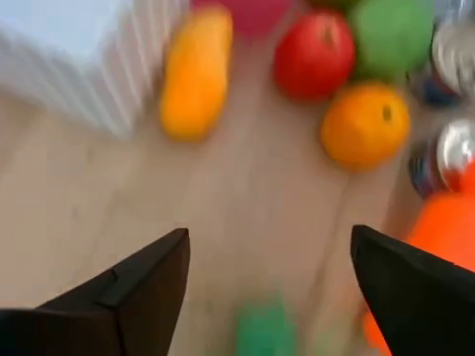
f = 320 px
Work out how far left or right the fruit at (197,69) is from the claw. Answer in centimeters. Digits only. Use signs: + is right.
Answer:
-4.4
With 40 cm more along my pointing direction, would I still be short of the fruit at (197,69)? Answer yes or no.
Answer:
No.
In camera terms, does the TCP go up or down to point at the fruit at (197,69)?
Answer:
up
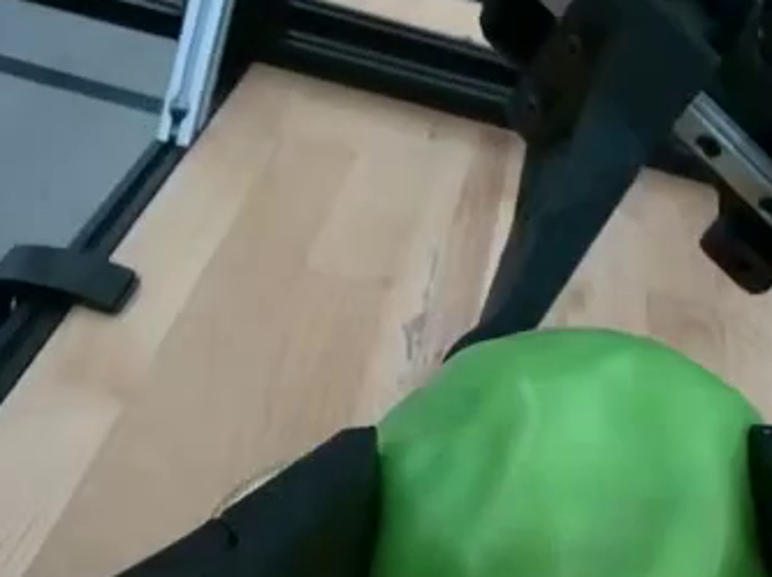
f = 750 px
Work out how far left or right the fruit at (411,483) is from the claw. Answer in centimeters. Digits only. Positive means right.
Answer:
-2.0
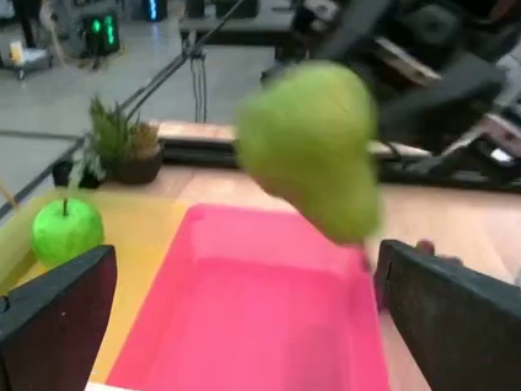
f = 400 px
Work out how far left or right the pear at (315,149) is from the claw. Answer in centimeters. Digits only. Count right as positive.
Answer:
2.3
